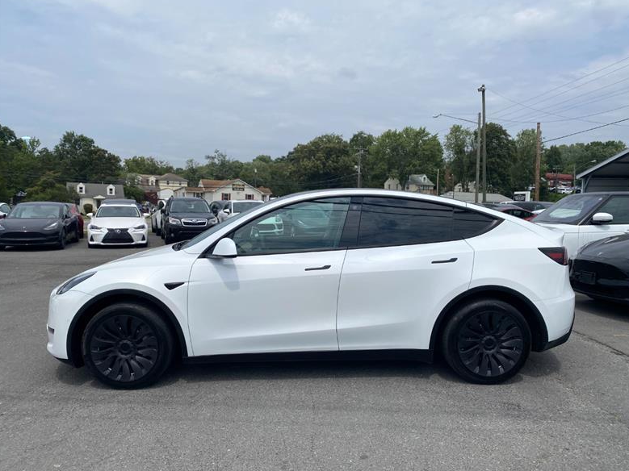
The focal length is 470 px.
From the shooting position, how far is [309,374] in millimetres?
4278

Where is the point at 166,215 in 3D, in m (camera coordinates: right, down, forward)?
(-5.25, -0.70, 16.91)

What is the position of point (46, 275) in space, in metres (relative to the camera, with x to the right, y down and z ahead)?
(-5.63, 0.84, 10.00)

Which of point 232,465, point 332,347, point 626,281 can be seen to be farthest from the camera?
point 626,281

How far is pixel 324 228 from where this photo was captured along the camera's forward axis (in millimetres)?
4105

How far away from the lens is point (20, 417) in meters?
3.54

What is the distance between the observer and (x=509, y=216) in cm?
430

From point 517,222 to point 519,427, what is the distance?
1.78m

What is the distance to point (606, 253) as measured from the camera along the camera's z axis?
6472mm

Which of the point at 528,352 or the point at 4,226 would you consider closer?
the point at 528,352

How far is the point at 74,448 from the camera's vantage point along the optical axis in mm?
3093

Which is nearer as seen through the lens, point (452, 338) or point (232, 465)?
point (232, 465)

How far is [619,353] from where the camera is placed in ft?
15.9

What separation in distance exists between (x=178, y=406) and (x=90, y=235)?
510 inches

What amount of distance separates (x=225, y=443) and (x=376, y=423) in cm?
106

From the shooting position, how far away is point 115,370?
13.0 ft

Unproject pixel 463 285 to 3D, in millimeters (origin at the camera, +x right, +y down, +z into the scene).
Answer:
(1243, 416, 3959)

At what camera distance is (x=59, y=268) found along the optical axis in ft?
35.7

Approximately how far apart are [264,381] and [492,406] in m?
1.87

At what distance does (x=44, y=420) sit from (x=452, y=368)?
3226mm

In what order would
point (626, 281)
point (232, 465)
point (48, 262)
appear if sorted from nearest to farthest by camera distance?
point (232, 465), point (626, 281), point (48, 262)

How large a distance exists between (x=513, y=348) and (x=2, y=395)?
4276mm

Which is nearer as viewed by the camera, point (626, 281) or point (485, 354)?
point (485, 354)
